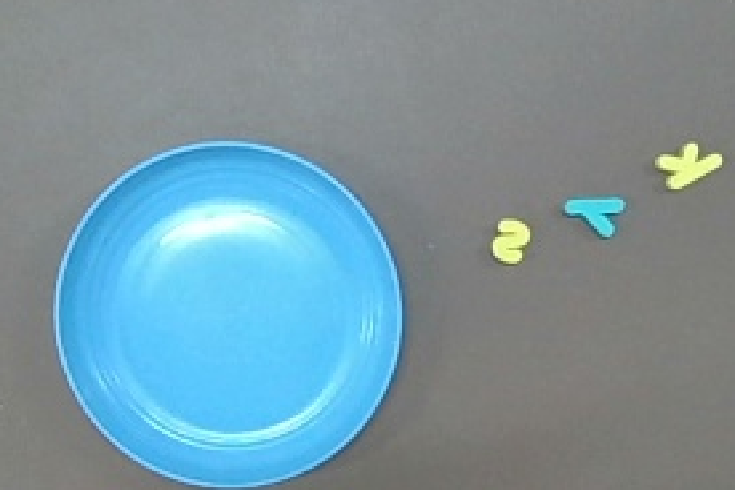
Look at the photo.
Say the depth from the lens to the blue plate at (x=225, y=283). 601mm
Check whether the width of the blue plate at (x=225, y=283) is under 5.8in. No
